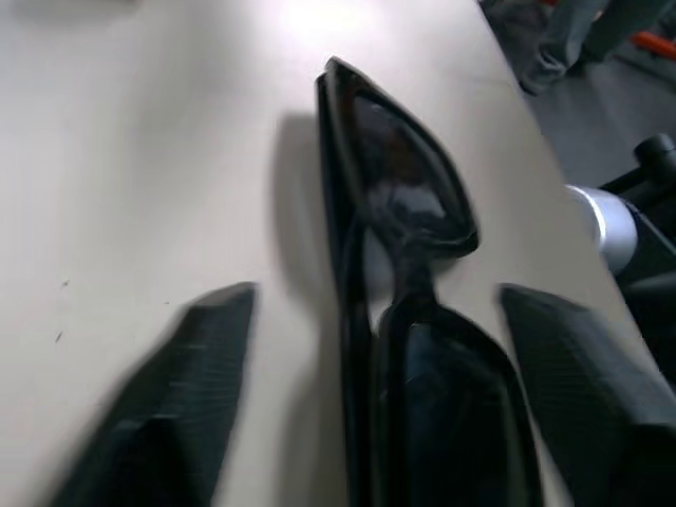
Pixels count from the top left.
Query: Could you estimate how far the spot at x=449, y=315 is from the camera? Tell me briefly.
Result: From where the picture was taken, the spot at x=449, y=315 is about 9.8 centimetres away.
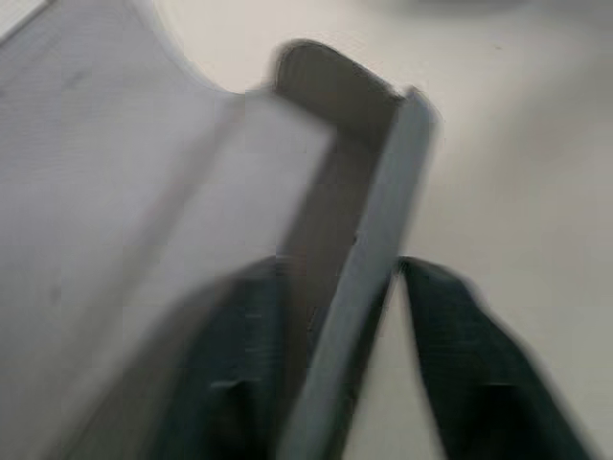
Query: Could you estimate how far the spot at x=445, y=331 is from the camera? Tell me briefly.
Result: From where the picture was taken, the spot at x=445, y=331 is about 7.4 centimetres away.
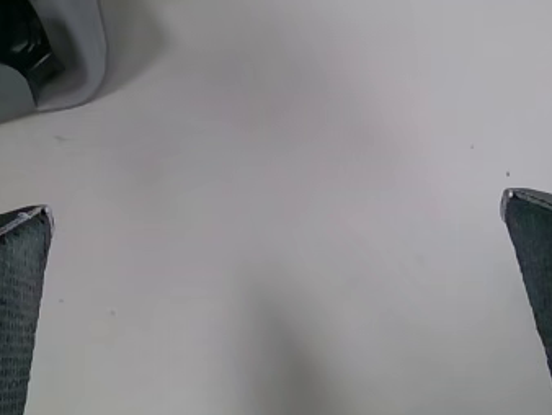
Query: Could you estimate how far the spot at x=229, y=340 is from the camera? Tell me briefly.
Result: From where the picture was taken, the spot at x=229, y=340 is about 19.7 centimetres away.
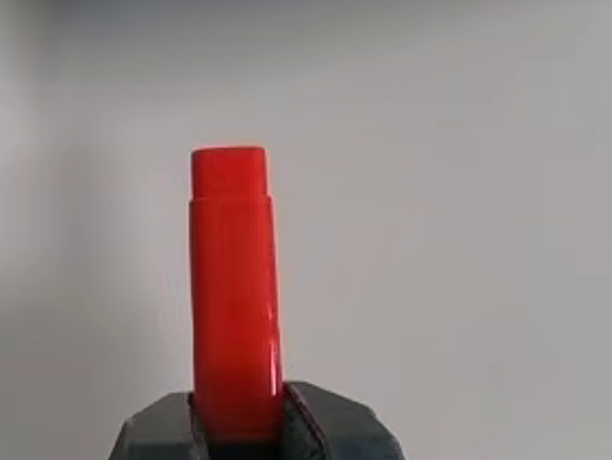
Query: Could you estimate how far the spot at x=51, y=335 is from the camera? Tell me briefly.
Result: From where the picture was taken, the spot at x=51, y=335 is about 12.3 centimetres away.
